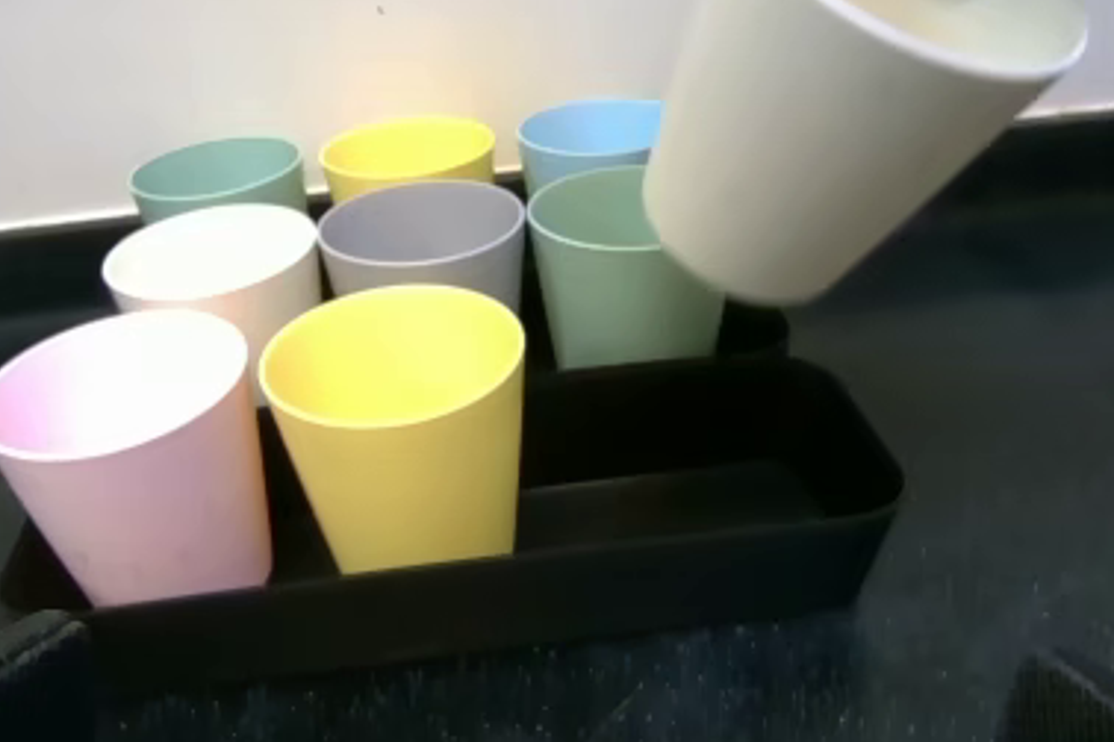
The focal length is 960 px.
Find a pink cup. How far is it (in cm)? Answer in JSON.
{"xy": [122, 457], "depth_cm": 25.3}
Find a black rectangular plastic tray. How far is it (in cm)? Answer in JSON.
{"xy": [549, 557], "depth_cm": 27.2}
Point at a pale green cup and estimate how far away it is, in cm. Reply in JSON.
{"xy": [593, 263], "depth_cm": 35.4}
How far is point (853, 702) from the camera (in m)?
0.273
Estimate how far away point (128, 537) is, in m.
0.269
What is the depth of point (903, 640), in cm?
29.0
